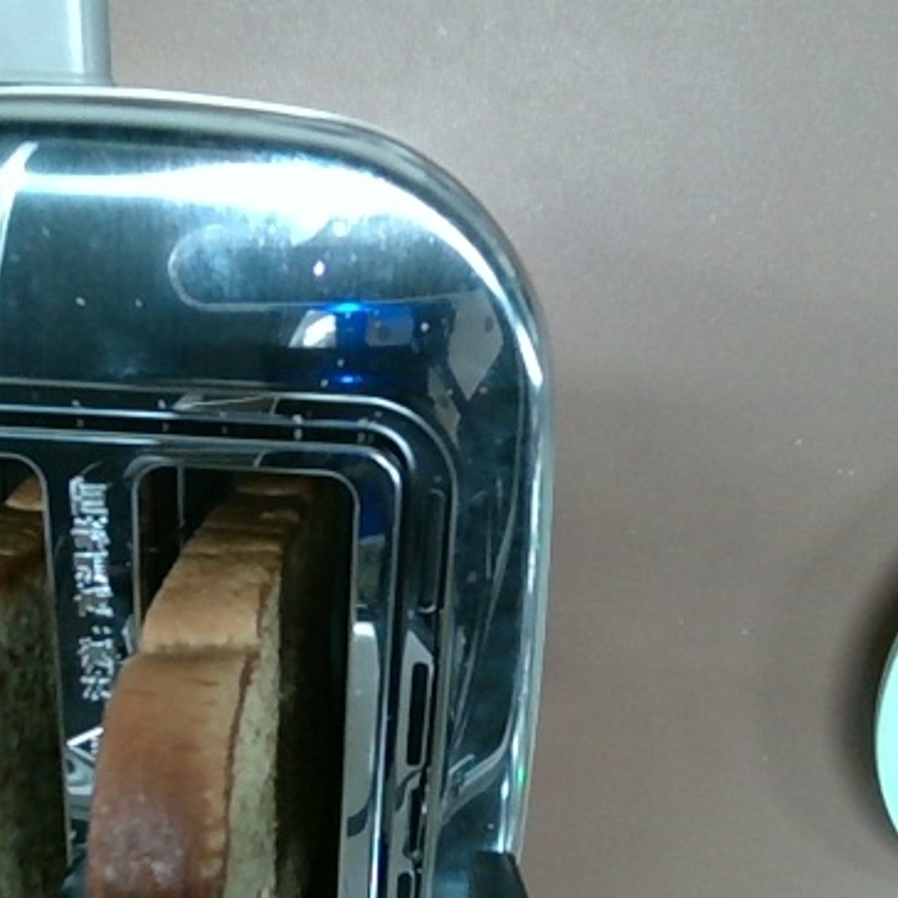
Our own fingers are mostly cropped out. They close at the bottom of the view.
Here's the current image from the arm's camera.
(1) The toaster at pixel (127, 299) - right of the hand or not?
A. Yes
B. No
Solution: B
